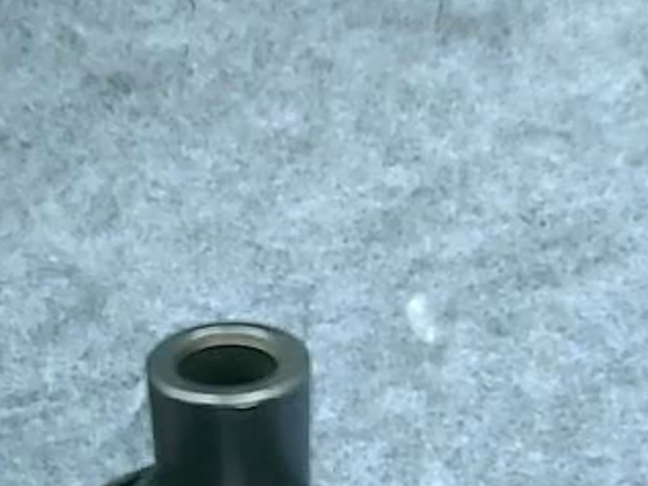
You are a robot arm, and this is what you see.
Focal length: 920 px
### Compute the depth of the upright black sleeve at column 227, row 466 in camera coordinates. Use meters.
0.101 m.

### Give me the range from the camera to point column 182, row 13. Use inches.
7.7 in.

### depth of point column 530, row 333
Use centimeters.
17.0 cm.

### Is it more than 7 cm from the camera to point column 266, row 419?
Yep.

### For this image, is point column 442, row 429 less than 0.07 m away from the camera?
Nope.

